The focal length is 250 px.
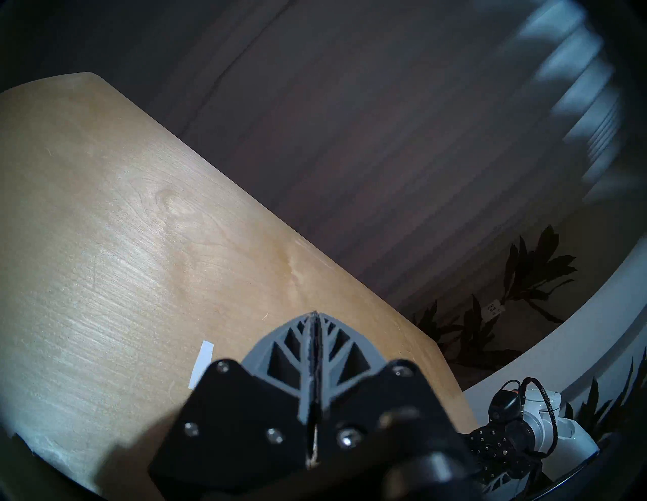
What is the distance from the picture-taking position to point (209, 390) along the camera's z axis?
0.066 meters

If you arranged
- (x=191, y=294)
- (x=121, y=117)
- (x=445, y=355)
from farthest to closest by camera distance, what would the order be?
(x=445, y=355), (x=121, y=117), (x=191, y=294)

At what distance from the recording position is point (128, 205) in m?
0.227

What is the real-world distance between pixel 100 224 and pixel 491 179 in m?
1.436

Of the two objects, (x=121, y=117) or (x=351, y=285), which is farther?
(x=351, y=285)

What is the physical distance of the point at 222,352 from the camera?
0.679 ft

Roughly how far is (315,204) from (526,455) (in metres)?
1.028

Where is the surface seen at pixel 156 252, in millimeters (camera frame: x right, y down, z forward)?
(-155, 4, 221)

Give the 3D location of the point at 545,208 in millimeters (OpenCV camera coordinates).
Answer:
(1328, -239, 1248)

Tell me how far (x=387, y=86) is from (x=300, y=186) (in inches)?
20.36

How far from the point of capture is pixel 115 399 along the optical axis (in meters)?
0.120

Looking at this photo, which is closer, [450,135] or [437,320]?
[450,135]

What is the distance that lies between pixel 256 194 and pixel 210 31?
2.003 ft

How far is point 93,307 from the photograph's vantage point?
0.475 ft

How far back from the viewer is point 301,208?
1.094 m

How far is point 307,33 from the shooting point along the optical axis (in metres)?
0.741

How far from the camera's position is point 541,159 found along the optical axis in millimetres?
1091

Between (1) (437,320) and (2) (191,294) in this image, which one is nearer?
(2) (191,294)

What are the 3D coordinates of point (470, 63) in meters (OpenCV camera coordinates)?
(0.610, -0.755, 0.839)

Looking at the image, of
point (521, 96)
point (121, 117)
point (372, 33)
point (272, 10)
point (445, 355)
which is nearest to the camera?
point (121, 117)

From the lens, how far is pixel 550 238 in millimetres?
1078

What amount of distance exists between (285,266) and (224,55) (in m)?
0.813

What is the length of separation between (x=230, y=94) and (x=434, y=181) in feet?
3.044
